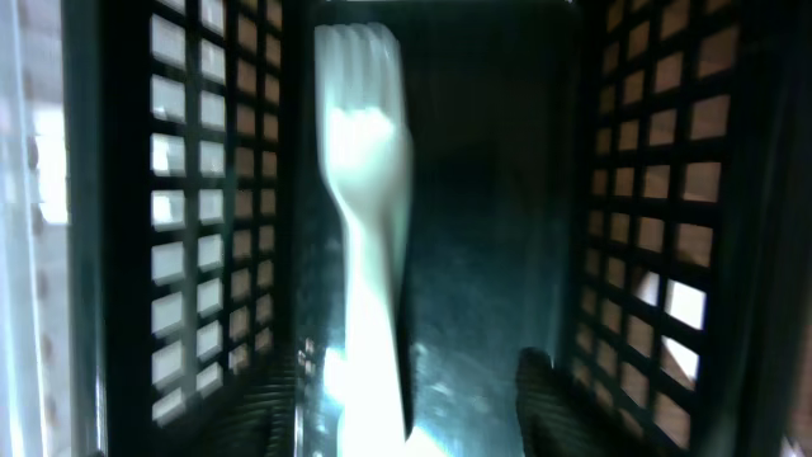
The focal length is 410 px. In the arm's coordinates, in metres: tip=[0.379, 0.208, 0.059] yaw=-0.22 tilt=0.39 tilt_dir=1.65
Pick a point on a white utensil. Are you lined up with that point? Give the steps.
White utensil: pixel (364, 151)
Spot straight below the gripper: (424, 303)
Gap right in the picture: about -0.023 m
Gap up in the picture: about 0.060 m
Picture right, in the arm's axes = (cos(yaw), sin(yaw)) = (cos(-0.22), sin(-0.22)) = (0.976, -0.218)
Picture up, in the arm's axes = (-sin(yaw), cos(yaw)) = (0.218, 0.976)
Move = gap right * picture right + gap up * picture up = -0.023 * (0.976, -0.218) + 0.060 * (0.218, 0.976) = (-0.009, 0.064) m
New position = tip + move = (0.379, 0.208) + (-0.009, 0.064) = (0.370, 0.272) m
Length of the move = sqrt((-0.009)^2 + 0.064^2) = 0.065 m
Lined up (within 0.02 m)? 0.065 >= 0.02, so no
